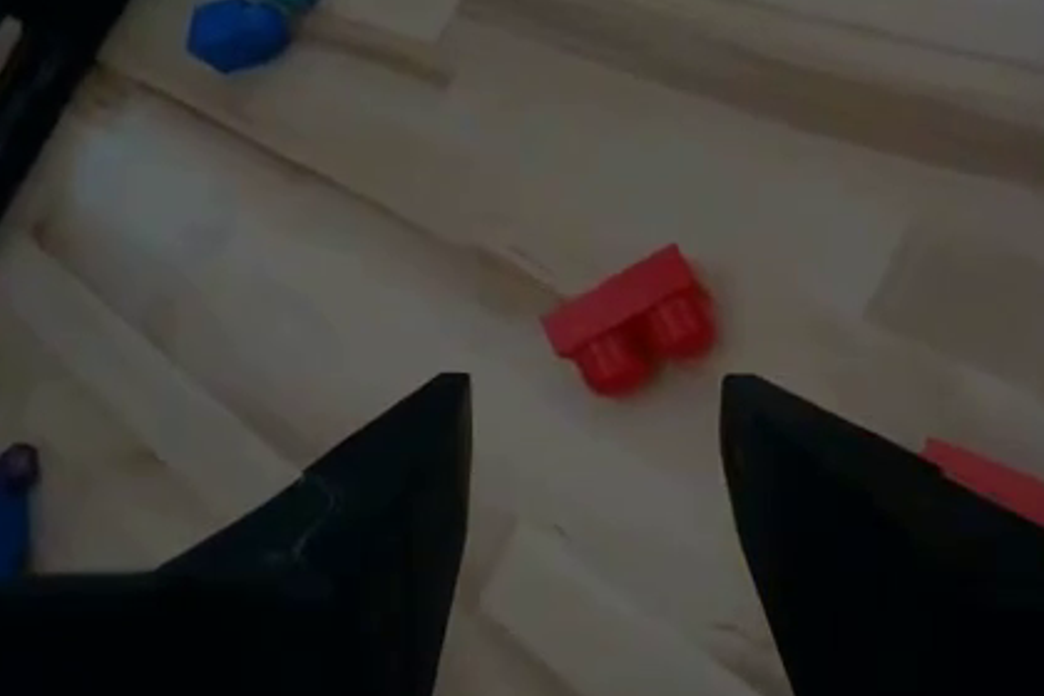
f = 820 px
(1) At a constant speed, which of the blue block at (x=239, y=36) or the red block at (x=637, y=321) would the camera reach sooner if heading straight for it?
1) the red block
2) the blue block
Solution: 1)
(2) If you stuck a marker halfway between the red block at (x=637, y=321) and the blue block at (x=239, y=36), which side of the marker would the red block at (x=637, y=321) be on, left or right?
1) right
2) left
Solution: 1)
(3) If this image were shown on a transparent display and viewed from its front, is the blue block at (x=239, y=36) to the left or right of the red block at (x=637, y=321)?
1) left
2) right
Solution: 1)
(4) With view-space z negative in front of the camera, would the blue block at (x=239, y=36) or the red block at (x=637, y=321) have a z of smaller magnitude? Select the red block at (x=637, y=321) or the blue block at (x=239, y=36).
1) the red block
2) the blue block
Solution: 1)
